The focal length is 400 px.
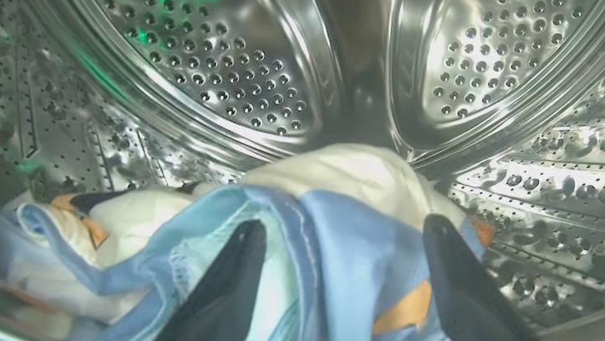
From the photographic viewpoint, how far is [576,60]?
0.313 meters

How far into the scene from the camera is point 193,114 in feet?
1.307

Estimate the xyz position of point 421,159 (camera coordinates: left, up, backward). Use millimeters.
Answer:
(-121, 11, -398)

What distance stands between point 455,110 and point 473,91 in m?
0.024

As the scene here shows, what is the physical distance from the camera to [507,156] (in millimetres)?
354

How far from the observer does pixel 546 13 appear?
0.308 metres

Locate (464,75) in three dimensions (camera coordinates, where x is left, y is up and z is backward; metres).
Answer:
(-0.148, 0.087, -0.351)

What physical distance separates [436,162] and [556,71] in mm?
137

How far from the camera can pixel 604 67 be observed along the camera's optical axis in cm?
29.8

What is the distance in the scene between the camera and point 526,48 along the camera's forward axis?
32.8cm

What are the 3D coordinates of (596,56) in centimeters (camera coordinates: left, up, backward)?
(-24.4, 9.5, -30.1)

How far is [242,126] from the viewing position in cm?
40.7

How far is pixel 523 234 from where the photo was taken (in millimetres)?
298

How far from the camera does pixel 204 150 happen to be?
406mm
